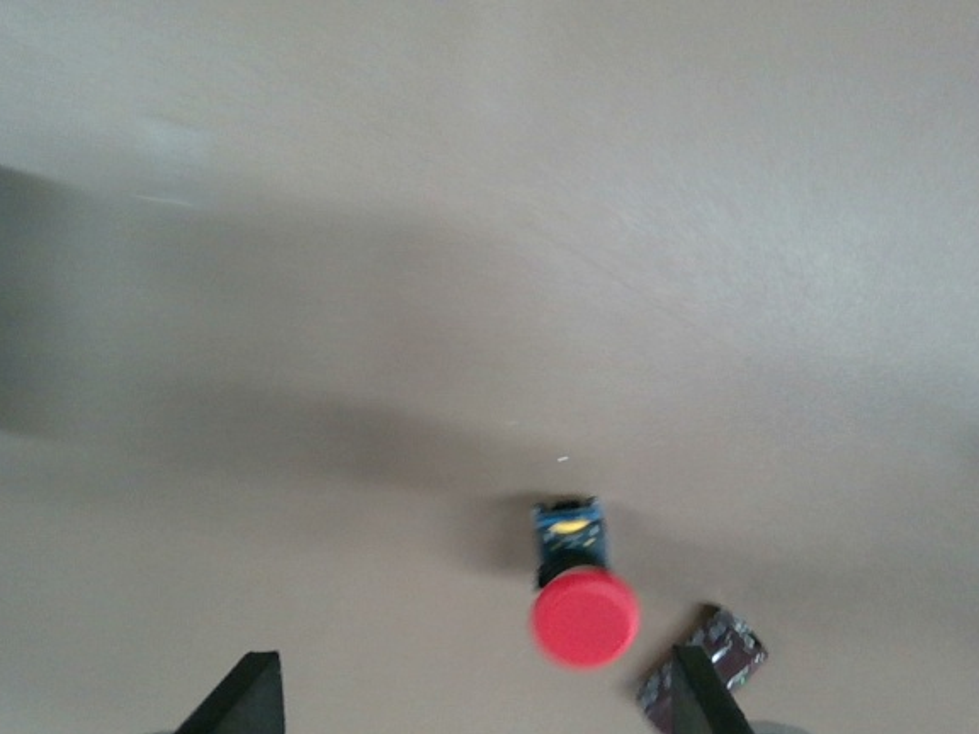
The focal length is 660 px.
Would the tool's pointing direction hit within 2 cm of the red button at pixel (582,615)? No
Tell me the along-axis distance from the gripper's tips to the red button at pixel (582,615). 66 mm
